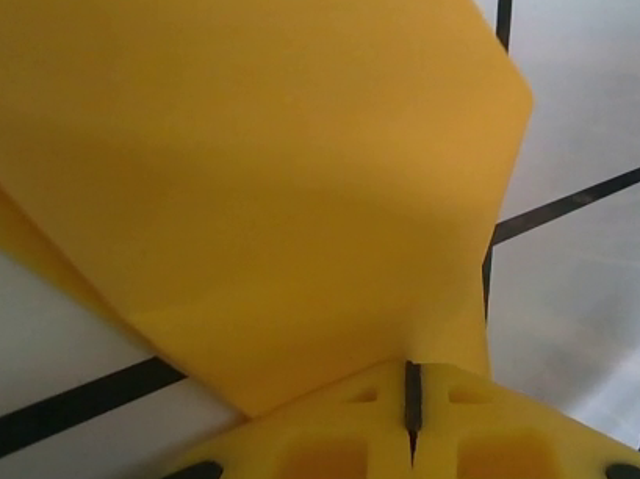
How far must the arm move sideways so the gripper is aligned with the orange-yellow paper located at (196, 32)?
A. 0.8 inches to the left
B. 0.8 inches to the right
A.
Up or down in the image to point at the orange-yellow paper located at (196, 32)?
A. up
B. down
A.
